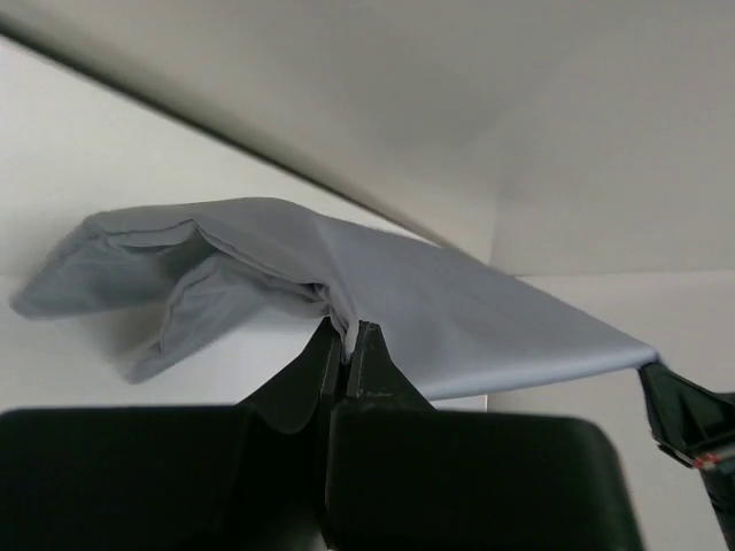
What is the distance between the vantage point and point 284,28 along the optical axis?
0.315m

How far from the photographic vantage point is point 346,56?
0.338 meters

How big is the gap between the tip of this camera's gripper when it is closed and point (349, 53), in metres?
0.263

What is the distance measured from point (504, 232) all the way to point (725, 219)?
0.931 feet

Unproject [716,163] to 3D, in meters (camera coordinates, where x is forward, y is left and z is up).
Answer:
(0.429, -0.335, 0.112)

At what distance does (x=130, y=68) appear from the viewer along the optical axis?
38.6 centimetres

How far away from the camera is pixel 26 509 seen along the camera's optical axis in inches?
1.19

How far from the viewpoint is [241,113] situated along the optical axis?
1.451ft

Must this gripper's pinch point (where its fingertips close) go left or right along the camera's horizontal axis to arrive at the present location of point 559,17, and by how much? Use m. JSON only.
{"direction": "right", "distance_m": 0.125}

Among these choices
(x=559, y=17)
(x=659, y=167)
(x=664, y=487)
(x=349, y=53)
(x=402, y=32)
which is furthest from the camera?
(x=664, y=487)

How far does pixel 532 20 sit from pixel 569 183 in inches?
10.64

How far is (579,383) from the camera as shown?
3.006ft

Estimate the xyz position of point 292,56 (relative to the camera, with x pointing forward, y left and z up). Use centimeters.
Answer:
(34.6, 5.8, 17.2)

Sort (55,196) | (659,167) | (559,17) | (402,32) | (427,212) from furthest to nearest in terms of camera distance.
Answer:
(427,212), (659,167), (55,196), (402,32), (559,17)

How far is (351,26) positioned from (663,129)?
0.279 metres

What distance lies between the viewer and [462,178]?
53.8 cm

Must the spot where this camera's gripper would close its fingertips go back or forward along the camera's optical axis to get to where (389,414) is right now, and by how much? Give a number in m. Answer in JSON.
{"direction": "back", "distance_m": 0.115}

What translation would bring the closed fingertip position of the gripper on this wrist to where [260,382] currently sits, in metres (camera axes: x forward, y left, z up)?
(0.359, 0.115, -0.100)

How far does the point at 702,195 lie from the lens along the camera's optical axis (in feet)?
1.649

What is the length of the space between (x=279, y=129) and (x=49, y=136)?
20.2 cm

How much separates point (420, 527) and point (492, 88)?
1.248ft

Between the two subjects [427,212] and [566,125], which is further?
[427,212]

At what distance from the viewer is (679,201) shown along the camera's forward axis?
1.730ft

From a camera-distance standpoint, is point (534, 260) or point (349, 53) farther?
point (534, 260)

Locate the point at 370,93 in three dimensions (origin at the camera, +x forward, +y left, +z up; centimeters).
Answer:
(38.4, -0.2, 15.9)

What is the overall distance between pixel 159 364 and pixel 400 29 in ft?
1.091

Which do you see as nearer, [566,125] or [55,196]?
[55,196]
